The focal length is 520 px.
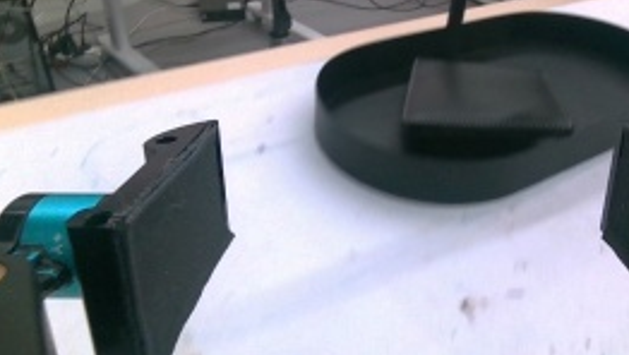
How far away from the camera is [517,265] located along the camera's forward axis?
0.243 metres

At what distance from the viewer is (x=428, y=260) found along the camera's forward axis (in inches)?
9.69

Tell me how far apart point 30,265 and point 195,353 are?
152 mm

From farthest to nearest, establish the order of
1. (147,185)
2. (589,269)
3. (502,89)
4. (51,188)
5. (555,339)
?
(502,89), (51,188), (589,269), (555,339), (147,185)

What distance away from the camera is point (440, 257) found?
248mm

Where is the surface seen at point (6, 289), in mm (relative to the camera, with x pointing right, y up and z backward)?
(-36, -13, -65)

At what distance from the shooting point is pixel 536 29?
0.437 metres

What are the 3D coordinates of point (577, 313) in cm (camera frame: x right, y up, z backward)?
(11.5, -6.0, -22.0)

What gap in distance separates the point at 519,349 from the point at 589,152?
0.155 m

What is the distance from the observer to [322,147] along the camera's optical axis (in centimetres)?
31.3

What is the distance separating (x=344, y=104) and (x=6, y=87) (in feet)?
4.447

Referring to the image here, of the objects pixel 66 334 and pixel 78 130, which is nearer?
pixel 66 334

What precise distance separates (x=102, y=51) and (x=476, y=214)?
1724mm

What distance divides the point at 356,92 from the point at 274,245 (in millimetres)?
152

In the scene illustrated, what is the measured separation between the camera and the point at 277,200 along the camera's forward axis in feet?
0.927

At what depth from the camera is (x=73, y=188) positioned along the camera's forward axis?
0.291 metres

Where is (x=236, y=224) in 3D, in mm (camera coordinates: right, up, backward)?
(-38, -23, -268)

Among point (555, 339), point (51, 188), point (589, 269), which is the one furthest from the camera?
point (51, 188)

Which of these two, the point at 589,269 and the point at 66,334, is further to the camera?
the point at 589,269

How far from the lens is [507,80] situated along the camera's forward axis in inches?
13.27

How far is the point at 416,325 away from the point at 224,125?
18.6cm

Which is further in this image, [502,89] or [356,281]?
[502,89]

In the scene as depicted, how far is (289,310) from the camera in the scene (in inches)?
8.90
